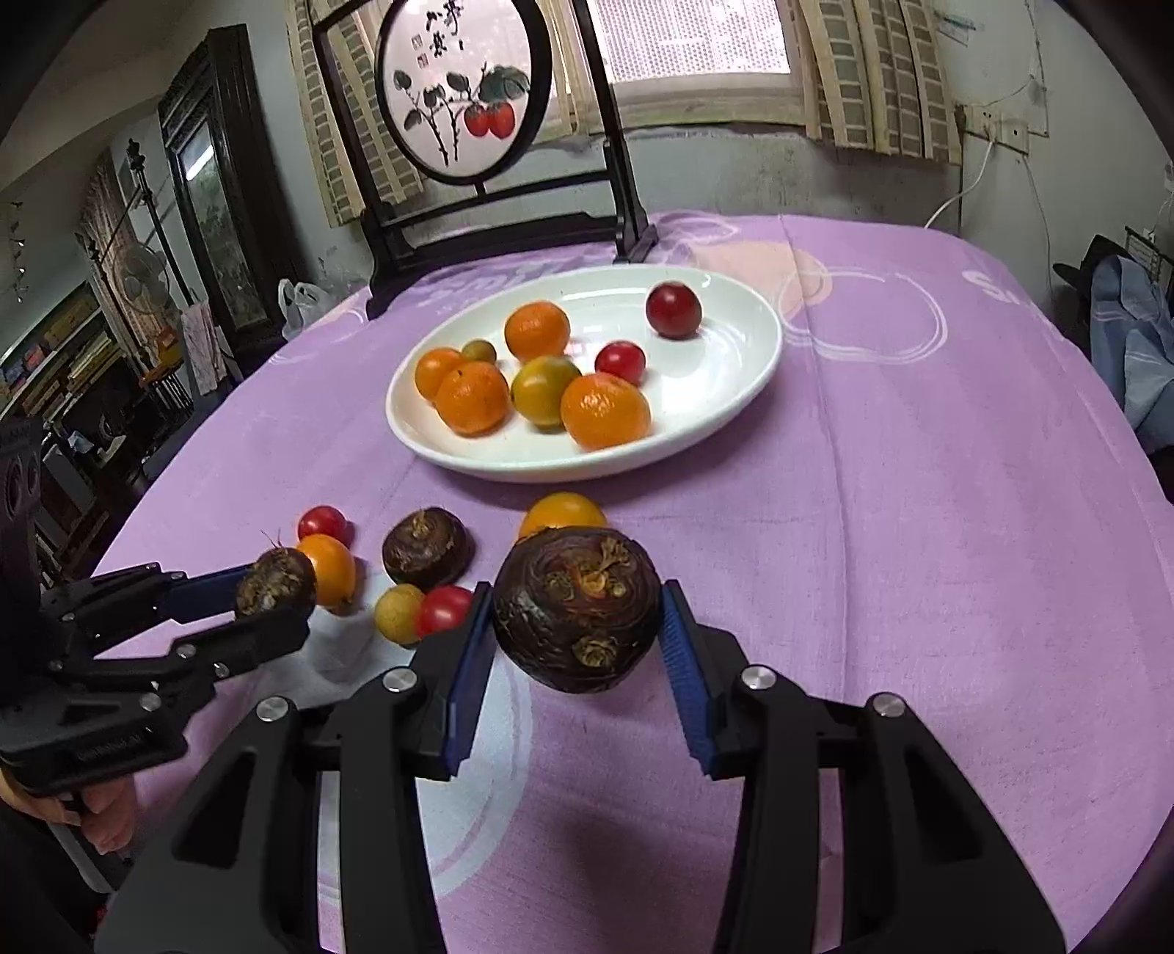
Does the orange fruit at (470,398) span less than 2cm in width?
no
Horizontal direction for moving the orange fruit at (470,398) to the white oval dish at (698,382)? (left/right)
right
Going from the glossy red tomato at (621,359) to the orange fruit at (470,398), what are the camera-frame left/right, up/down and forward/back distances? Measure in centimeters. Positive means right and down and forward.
-8.5, 2.4, -0.8
